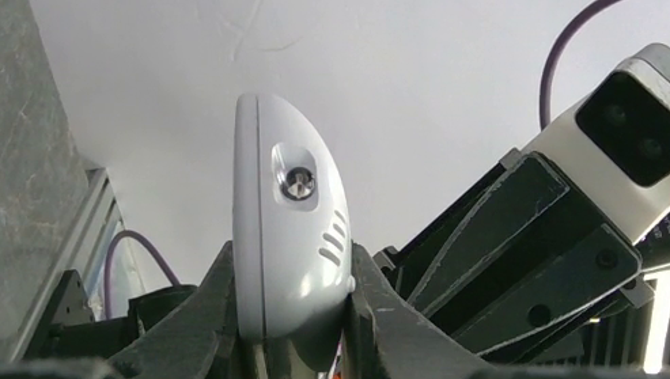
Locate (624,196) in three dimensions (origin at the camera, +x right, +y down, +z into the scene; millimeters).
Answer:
(116, 3, 240)

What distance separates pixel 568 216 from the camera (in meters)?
0.235

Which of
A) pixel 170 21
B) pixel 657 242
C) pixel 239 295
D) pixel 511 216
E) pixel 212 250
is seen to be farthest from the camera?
pixel 212 250

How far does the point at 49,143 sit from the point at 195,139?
19.7 cm

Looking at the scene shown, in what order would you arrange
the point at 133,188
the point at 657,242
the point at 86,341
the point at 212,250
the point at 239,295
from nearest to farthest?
1. the point at 239,295
2. the point at 657,242
3. the point at 86,341
4. the point at 133,188
5. the point at 212,250

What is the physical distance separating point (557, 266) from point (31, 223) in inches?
16.68

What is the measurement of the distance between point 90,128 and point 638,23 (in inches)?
26.93

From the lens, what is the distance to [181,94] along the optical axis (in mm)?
688

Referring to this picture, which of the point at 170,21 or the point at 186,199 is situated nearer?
the point at 170,21

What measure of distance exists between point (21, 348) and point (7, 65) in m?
0.236

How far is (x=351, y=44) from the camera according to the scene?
2.289ft

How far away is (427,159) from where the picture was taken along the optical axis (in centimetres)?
78.3

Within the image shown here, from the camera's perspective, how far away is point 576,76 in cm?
75.7

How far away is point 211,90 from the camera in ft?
2.272

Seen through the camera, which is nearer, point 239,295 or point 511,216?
point 239,295

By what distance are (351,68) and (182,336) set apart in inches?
25.52

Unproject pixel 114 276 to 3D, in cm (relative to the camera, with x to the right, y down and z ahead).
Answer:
(-26.3, 10.4, 68.5)

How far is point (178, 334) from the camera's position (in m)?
0.088

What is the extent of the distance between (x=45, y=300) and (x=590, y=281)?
42.7 centimetres

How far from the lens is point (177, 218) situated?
75.9cm

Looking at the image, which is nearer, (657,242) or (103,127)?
(657,242)

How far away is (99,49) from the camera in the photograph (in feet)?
2.122

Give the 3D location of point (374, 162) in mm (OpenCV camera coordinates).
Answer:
(50, -36, 772)
